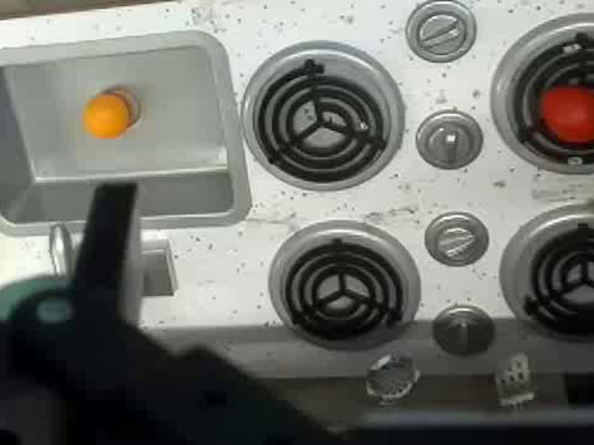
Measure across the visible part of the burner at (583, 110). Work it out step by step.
Actual span ≈ 12.6 cm
Opposite edges: (583, 16), (583, 172)
Span in pixels = 172 − 16 = 156 px
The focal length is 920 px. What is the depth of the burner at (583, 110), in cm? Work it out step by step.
Distance from the camera = focal length × actual span / span in pixels = 920 × 12.6 / 156 = 74.3 cm
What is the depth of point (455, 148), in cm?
76.5
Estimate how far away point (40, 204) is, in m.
0.916
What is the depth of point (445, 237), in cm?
80.3
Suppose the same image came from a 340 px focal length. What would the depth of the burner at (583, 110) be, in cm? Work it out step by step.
Distance from the camera = focal length × actual span / span in pixels = 340 × 12.6 / 156 = 27.5 cm
